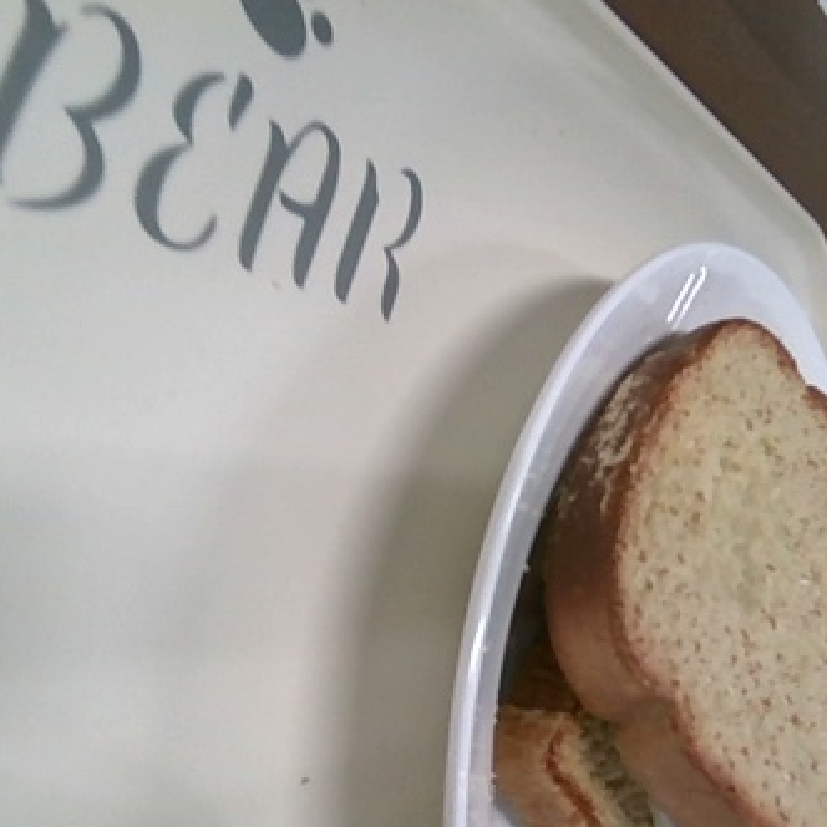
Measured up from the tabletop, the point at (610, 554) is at 4 cm.
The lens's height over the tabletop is 12 cm.
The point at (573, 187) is 0 cm above the tabletop.
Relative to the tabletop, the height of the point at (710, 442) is 4 cm.
